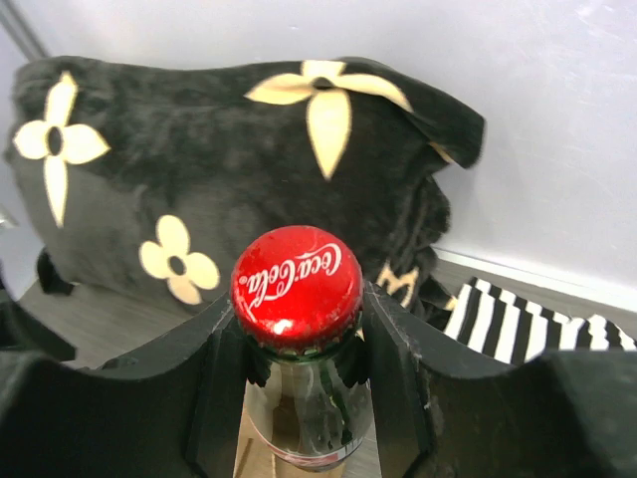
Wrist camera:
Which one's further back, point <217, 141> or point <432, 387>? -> point <217, 141>
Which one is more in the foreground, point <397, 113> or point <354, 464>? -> point <397, 113>
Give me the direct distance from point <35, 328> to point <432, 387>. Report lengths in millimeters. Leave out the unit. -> 411
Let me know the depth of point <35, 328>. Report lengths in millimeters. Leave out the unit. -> 360
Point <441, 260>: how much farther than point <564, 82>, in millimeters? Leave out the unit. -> 252
